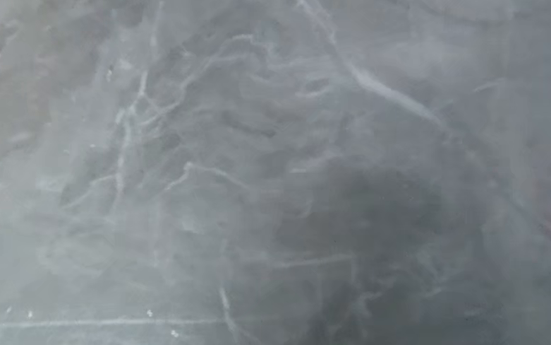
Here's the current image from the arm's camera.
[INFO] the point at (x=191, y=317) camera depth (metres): 0.113
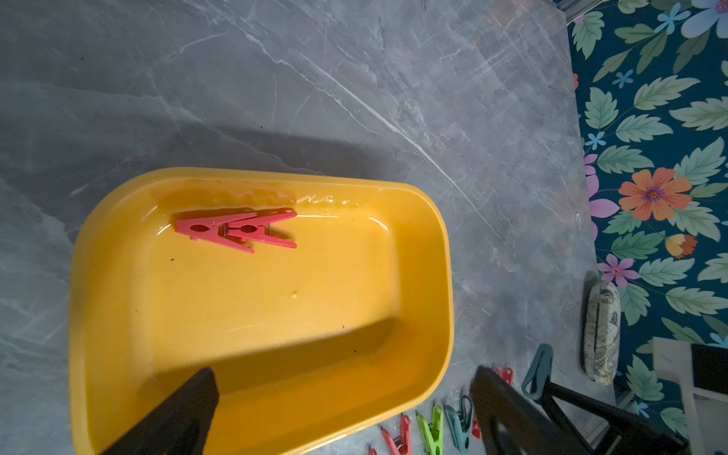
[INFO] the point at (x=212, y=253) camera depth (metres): 0.197
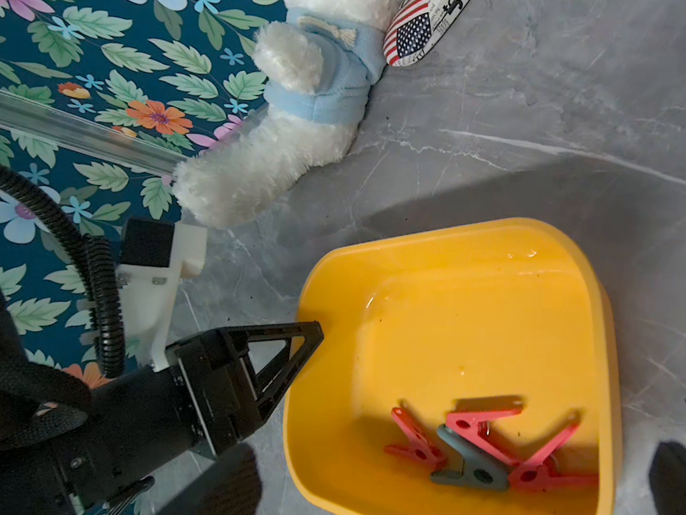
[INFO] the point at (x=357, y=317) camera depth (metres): 0.363
